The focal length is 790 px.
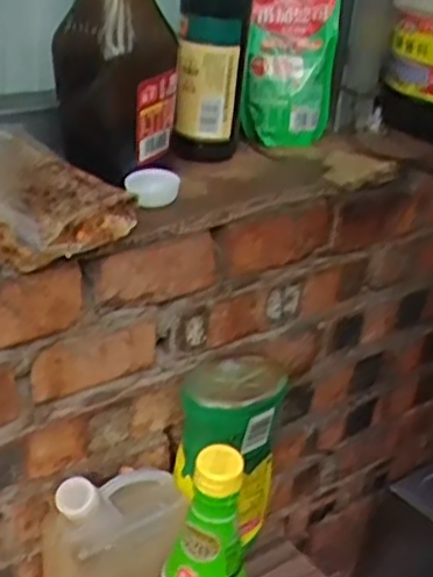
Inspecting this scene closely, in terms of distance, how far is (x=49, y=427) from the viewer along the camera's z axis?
595mm

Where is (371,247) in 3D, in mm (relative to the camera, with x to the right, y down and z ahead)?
(151, -40, 772)

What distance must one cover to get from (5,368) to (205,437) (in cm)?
17.6

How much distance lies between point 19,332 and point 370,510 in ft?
1.970

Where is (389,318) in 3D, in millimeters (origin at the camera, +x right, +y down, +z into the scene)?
(189, 33, 869)

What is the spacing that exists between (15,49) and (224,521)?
0.430 meters

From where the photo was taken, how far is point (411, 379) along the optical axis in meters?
1.015

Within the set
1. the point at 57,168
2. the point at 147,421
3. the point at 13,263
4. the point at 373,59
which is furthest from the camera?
the point at 373,59

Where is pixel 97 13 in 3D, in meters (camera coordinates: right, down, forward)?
(-0.091, -0.208, 0.604)

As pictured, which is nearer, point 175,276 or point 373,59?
point 175,276

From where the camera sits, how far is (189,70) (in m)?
0.692

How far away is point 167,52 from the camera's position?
0.630 m

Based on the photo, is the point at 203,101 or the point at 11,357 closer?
the point at 11,357

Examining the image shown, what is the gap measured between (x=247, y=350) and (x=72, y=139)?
0.238m

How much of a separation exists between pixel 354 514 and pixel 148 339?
1.581 ft

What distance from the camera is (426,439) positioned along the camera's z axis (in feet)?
3.553

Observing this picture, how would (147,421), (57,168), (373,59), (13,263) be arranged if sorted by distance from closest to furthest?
(13,263) → (57,168) → (147,421) → (373,59)

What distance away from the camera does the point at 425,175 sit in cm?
78.4

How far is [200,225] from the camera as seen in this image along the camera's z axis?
24.74 inches

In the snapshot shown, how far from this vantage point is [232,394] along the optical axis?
2.092ft

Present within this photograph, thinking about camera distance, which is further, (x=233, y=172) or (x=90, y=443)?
(x=233, y=172)

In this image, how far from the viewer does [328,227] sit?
731 mm

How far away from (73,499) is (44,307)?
14.9 cm
